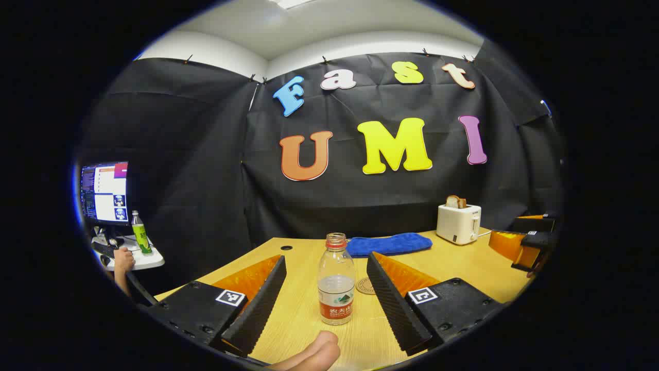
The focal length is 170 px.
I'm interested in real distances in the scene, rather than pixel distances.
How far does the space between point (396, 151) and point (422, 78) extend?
2.127 ft

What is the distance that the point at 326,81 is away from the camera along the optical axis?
0.842 metres

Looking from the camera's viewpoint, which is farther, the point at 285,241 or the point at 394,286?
the point at 285,241

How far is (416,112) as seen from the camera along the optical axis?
27.00 inches

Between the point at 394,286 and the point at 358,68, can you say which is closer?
the point at 394,286

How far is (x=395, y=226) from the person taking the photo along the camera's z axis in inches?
27.39

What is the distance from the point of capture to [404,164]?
0.691 m

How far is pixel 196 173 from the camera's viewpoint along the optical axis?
583 millimetres

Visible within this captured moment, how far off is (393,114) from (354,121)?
21.1 centimetres

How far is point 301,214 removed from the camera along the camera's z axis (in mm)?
790

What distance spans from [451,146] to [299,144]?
79.0 centimetres

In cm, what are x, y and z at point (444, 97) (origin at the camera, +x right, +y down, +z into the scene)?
(67.9, -60.4, 63.4)

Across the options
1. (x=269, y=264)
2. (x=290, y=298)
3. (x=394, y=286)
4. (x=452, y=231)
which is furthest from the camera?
(x=452, y=231)

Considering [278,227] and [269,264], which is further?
[278,227]

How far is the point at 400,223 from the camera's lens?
0.690m

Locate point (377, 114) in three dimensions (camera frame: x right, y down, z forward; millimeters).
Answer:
(251, -424, 734)

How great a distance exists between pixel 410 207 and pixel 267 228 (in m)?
0.747

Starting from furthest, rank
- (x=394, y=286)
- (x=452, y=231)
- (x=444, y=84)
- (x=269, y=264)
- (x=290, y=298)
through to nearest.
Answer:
(x=444, y=84), (x=452, y=231), (x=290, y=298), (x=269, y=264), (x=394, y=286)

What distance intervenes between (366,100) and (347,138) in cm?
28.6

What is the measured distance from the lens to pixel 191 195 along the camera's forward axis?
0.555 m

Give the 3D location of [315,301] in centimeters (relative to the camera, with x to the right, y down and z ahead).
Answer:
(-3.0, 29.0, 28.3)

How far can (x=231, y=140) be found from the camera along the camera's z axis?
0.759m

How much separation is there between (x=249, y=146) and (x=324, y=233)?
687 mm
